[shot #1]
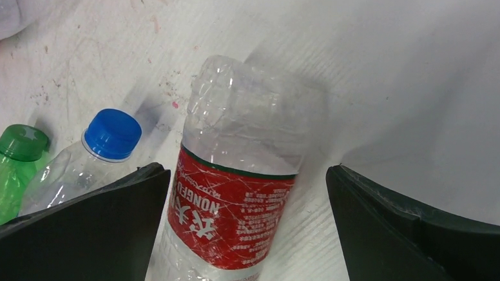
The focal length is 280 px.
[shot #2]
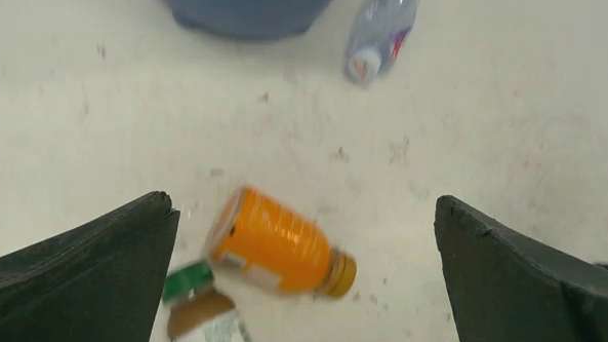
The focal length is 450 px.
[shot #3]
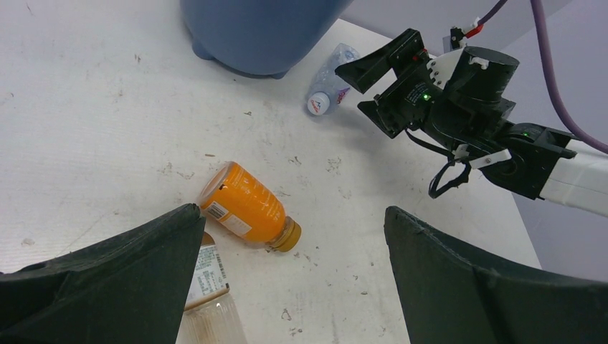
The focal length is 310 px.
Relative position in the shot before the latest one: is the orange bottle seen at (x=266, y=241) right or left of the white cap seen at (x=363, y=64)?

Left

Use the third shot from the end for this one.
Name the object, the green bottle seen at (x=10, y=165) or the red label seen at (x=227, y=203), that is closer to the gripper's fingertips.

The red label

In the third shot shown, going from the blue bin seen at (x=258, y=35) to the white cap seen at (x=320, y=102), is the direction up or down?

Down

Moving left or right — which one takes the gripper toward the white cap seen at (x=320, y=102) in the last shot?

Right

